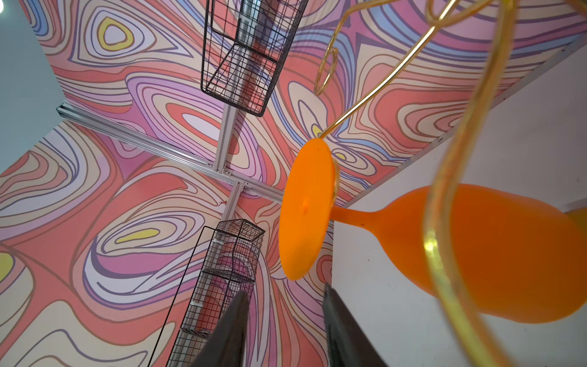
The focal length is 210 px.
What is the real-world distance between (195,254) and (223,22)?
545mm

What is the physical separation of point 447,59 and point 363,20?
0.548ft

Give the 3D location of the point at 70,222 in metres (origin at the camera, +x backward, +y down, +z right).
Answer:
(-0.525, 0.095, -0.546)

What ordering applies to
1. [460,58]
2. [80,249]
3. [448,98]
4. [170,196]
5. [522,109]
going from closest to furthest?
[522,109], [460,58], [448,98], [80,249], [170,196]

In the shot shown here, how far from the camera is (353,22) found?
361 millimetres

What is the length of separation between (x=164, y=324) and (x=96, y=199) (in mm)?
368

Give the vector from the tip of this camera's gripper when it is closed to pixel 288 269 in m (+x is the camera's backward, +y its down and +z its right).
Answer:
(-0.022, -0.004, 0.002)

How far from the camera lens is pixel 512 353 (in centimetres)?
25.0

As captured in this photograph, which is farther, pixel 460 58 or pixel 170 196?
pixel 170 196

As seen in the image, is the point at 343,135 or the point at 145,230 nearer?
the point at 343,135

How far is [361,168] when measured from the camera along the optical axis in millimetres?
611

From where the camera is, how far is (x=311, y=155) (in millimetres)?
121

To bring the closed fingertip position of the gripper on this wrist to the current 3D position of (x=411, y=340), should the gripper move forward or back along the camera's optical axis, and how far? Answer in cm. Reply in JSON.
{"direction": "forward", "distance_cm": 27.0}

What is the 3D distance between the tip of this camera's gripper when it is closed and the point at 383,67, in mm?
448

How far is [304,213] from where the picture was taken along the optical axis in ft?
0.39

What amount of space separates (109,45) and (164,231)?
45.2 centimetres

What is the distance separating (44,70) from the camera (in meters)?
0.54

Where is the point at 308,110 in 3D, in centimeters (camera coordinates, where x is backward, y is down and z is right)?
(-50.8, -16.7, 6.2)

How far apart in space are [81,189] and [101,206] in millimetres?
71

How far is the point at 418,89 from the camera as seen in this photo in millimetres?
416

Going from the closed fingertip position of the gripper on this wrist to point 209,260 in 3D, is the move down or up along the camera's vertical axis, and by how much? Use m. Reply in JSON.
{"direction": "down", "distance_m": 0.153}

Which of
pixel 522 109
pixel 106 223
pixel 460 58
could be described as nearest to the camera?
pixel 522 109

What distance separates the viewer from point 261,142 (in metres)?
0.62

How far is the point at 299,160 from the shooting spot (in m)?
0.14

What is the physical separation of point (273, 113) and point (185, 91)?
233 mm

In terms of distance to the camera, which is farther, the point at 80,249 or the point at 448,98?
the point at 80,249

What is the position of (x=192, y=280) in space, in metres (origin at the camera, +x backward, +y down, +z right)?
(-0.567, 0.250, -0.251)
